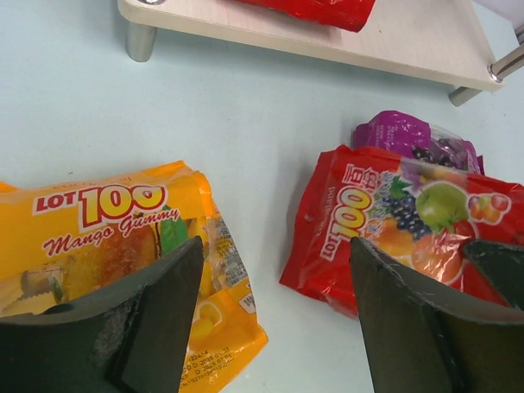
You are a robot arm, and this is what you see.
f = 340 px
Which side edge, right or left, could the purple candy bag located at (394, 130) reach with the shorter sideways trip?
right
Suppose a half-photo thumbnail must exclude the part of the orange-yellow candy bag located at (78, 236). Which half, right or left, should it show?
right
